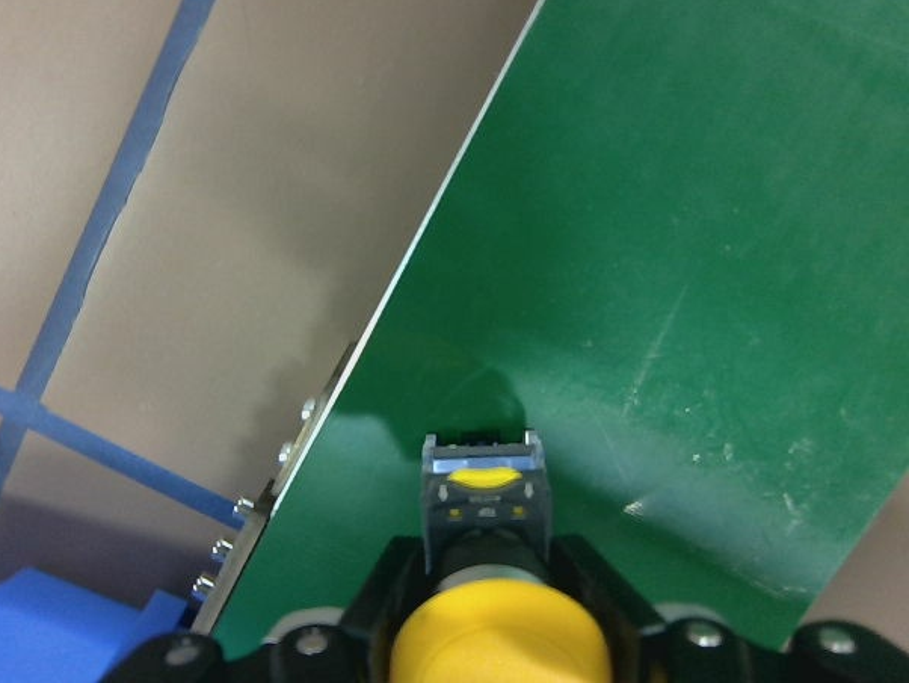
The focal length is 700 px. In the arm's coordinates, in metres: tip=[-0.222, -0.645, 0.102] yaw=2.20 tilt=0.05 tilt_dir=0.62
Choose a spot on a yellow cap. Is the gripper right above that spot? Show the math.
Yellow cap: pixel (505, 630)
Where the gripper would land: (465, 431)
Offset right in the picture ≈ 0.001 m
Offset up in the picture ≈ 0.014 m (measured in the arm's xy plane; from this camera angle, the point appears below the landing spot)
Picture right, in the arm's axes = (cos(yaw), sin(yaw)) = (cos(2.20), sin(2.20)) = (-0.589, 0.808)
Picture up, in the arm's axes = (-sin(yaw), cos(yaw)) = (-0.808, -0.589)
Move = offset right × picture right + offset up × picture up = 0.001 × (-0.589, 0.808) + 0.014 × (-0.808, -0.589) = (-0.012, -0.007) m
Goal = tip + move = (-0.222, -0.645) + (-0.012, -0.007) = (-0.234, -0.652) m
Length of the move = √((-0.012)² + (-0.007)²) = 0.014 m
Lined up (within 0.02 m)? 0.014 < 0.02, so yes
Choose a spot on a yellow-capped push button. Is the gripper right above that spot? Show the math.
Yellow-capped push button: pixel (494, 478)
Where the gripper would land: (465, 431)
Offset right in the picture ≈ 0.003 m
Offset up in the picture ≈ 0.024 m (measured in the arm's xy plane; from this camera angle, the point appears below the landing spot)
Picture right, in the arm's axes = (cos(yaw), sin(yaw)) = (cos(2.20), sin(2.20)) = (-0.589, 0.808)
Picture up, in the arm's axes = (-sin(yaw), cos(yaw)) = (-0.808, -0.589)
Move = offset right × picture right + offset up × picture up = 0.003 × (-0.589, 0.808) + 0.024 × (-0.808, -0.589) = (-0.021, -0.012) m
Goal = tip + move = (-0.222, -0.645) + (-0.021, -0.012) = (-0.243, -0.657) m
Length of the move = √((-0.021)² + (-0.012)²) = 0.024 m
Lined up (within 0.02 m)? 0.024 ≥ 0.02, so no
